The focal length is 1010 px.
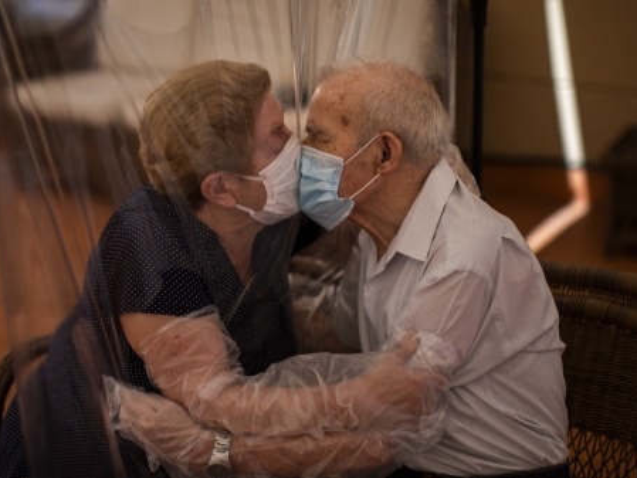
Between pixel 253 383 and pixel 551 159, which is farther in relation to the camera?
pixel 551 159

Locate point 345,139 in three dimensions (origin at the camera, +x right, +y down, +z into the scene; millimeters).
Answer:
(43, -159, 1617)

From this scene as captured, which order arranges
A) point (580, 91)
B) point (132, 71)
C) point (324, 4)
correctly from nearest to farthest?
point (132, 71) < point (324, 4) < point (580, 91)

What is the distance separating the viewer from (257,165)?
157 centimetres

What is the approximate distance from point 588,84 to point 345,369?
11.3 ft

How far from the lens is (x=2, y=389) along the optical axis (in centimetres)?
181

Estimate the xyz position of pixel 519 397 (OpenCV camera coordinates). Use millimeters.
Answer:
(326, 258, 1639)

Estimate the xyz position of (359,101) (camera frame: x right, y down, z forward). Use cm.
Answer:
(7, -22, 161)

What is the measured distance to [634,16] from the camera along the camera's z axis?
14.4 ft

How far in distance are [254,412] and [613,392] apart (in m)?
0.73

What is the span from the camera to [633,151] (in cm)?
415

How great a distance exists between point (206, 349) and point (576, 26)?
11.4 ft

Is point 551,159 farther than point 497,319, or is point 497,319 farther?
point 551,159

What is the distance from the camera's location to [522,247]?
5.34ft

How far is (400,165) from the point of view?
1637 millimetres

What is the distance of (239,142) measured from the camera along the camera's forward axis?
5.05 feet

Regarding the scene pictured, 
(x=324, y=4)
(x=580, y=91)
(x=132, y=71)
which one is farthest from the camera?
(x=580, y=91)

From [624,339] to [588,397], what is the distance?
0.14 metres

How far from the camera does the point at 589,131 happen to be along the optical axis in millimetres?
4712

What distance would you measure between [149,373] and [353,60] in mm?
613

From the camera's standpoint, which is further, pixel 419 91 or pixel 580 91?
pixel 580 91

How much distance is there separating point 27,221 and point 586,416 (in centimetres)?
109

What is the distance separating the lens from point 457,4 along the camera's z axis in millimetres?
2257
